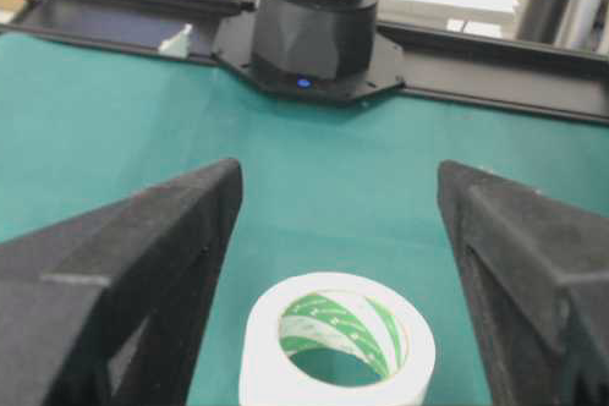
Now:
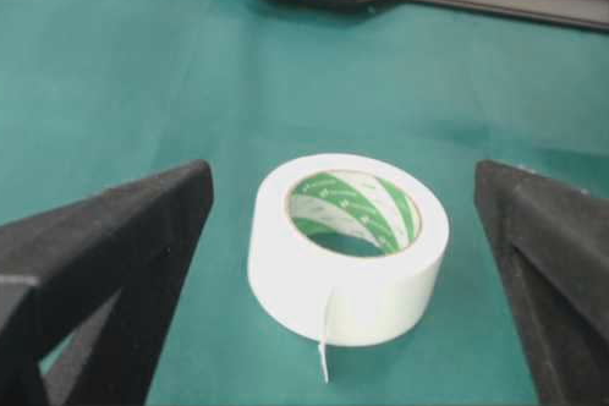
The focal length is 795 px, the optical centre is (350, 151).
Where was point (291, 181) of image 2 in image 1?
[281, 306]
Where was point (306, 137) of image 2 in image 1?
[299, 244]
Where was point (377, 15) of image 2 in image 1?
[369, 109]
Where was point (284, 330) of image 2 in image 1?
out of view
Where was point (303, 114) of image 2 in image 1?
[297, 219]
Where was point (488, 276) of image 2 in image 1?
[475, 393]
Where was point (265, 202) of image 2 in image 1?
[257, 329]
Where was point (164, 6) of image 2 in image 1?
[163, 105]
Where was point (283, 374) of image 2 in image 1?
out of view
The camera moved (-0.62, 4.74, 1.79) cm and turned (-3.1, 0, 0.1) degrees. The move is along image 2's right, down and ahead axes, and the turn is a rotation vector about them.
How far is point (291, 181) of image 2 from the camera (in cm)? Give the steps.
Match in image 1: (281, 306)
Lens distortion: small
With the camera's turn undone = (281, 306) rotated by (3.1, 0, -0.1) degrees = (282, 262)
Parallax in y = 262 - 181 = 81 px
Pixels from centre = 262 - 151 = 111 px
Depth = (focal length * move down - pixels from centre * move ahead) / parallax = (795 * 4.74 - 111 * 1.79) / 81 = (3768.3 - 198.69) / 81 = 3569.61 / 81 = 44.1 cm
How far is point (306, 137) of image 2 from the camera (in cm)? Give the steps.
Match in image 1: (299, 244)
Lens distortion: small
With the camera's turn undone = (299, 244) rotated by (3.1, 0, -0.1) degrees = (299, 201)
Parallax in y = 201 - 137 = 64 px
Pixels from centre = 201 - 151 = 50 px
Depth = (focal length * move down - pixels from centre * move ahead) / parallax = (795 * 4.74 - 50 * 1.79) / 64 = (3768.3 - 89.5) / 64 = 3678.8 / 64 = 57.5 cm
